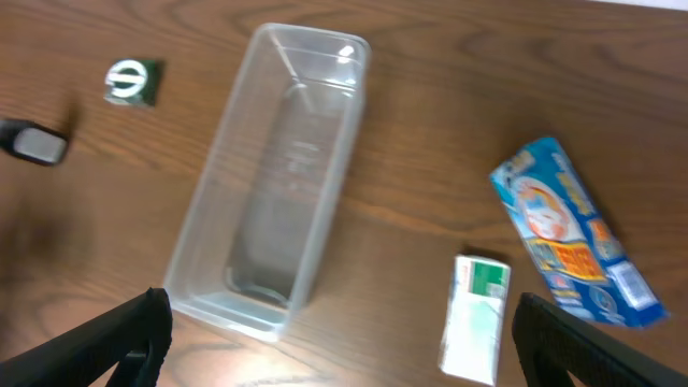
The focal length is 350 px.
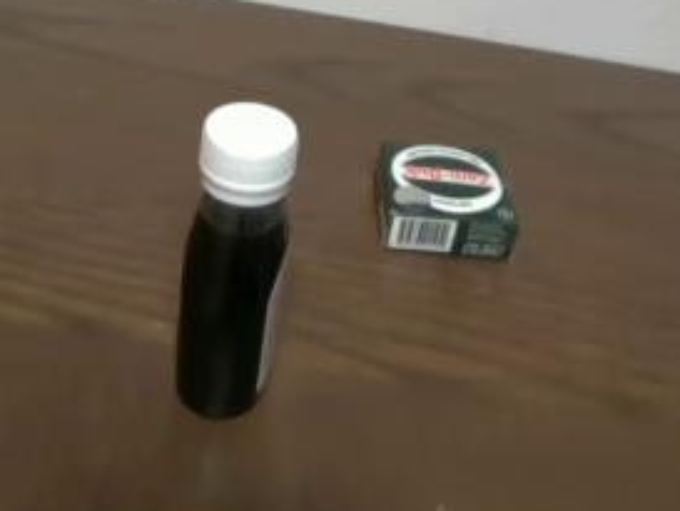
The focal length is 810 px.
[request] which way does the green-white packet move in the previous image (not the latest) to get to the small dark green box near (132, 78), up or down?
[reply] Up.
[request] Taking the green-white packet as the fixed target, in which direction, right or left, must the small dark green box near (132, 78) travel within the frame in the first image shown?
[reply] Right.
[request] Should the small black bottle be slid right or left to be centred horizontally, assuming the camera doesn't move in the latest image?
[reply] Right.
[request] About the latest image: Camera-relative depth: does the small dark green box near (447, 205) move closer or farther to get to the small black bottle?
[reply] Closer.
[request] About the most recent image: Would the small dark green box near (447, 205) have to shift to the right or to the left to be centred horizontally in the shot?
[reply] Left.
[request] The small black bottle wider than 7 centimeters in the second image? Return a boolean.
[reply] False
